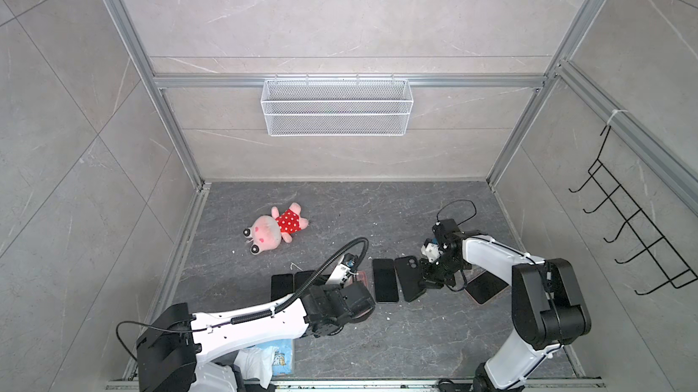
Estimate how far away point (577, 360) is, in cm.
85.8
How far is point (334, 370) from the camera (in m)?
0.80
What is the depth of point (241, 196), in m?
1.18
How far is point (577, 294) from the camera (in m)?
0.49
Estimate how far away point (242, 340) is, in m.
0.46
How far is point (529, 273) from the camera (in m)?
0.50
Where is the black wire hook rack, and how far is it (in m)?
(616, 196), 0.737 m
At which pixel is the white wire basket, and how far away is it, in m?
(346, 111), 1.026 m
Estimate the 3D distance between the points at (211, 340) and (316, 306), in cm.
18.0
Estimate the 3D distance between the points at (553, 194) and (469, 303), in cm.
43.6
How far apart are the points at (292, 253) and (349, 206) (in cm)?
28.3
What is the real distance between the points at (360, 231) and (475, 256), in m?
0.47
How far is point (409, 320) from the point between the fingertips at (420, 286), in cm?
10.9
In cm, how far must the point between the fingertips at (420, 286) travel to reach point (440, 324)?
11.7
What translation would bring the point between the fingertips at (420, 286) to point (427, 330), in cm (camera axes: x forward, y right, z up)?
-6.4, 0.3, -10.6
